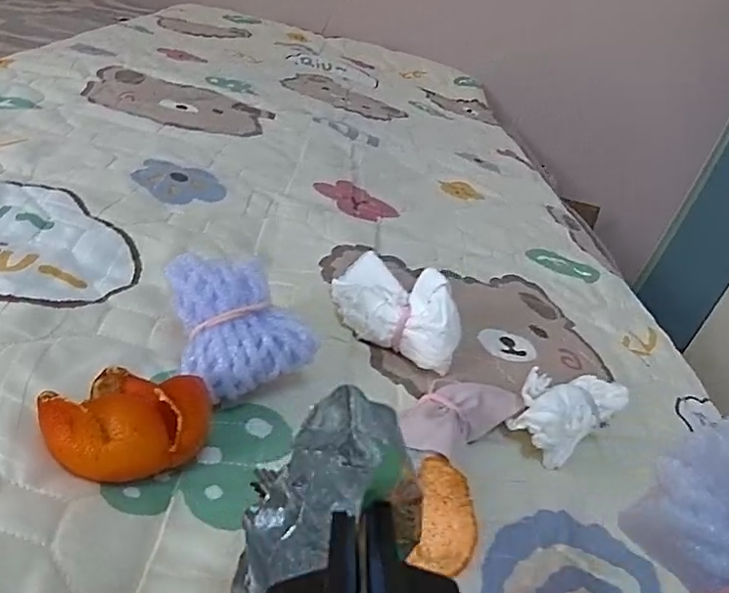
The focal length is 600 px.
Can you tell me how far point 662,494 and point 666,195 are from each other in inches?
72.37

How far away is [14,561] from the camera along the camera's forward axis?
0.518 feet

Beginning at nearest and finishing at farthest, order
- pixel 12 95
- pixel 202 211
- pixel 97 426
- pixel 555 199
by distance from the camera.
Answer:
1. pixel 97 426
2. pixel 202 211
3. pixel 12 95
4. pixel 555 199

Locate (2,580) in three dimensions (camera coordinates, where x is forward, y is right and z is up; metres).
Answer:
(0.149, -0.115, -0.086)

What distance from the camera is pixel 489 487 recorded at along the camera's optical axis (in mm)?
286

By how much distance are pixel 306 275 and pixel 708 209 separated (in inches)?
64.35

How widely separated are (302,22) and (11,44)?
913 millimetres

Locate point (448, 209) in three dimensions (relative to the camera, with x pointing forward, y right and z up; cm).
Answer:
(65.6, 9.2, 9.6)

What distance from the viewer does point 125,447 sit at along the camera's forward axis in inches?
7.95

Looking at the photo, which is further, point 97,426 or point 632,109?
point 632,109

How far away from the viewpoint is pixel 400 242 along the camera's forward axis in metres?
0.51

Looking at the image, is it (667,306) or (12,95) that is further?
(667,306)

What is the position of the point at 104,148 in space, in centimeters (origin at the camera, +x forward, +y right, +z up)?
(47.9, -22.4, 13.5)

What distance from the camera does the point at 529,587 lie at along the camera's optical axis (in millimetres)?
234

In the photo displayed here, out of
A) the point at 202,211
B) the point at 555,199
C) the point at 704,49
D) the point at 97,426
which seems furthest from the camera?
the point at 704,49

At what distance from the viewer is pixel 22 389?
0.747 ft

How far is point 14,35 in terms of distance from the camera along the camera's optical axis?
0.88 metres

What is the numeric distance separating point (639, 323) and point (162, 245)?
18.43 inches

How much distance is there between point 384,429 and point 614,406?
0.25 m

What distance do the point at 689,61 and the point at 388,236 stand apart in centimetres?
153.0

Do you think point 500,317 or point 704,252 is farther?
point 704,252

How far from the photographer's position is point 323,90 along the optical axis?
1014mm

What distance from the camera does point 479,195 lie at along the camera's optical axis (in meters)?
0.75
